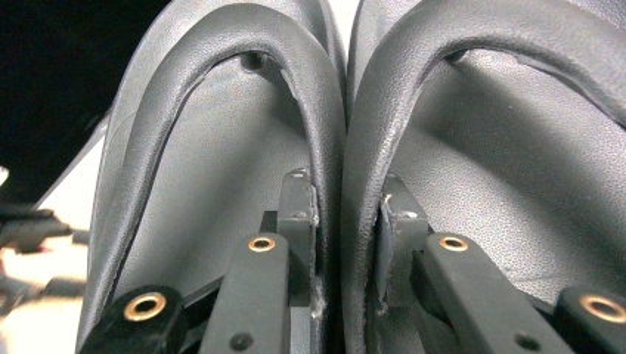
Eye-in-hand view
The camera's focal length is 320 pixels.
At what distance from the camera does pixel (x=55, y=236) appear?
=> From where the picture was taken, pixel (x=55, y=236) is about 311 millimeters away.
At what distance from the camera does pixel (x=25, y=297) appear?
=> From where the picture was taken, pixel (x=25, y=297) is about 265 millimeters away.
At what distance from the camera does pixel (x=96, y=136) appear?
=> From where the picture was taken, pixel (x=96, y=136) is about 478 millimeters away.
